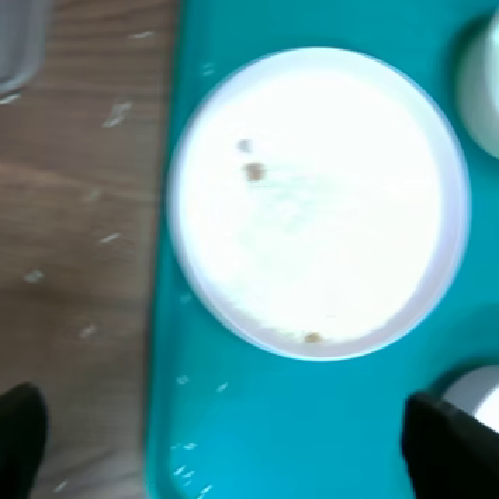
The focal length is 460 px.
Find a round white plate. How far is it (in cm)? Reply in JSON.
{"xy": [319, 166], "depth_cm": 28.5}
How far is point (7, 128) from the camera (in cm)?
26.1
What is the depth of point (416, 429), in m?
0.089
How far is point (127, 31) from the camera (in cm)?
27.4
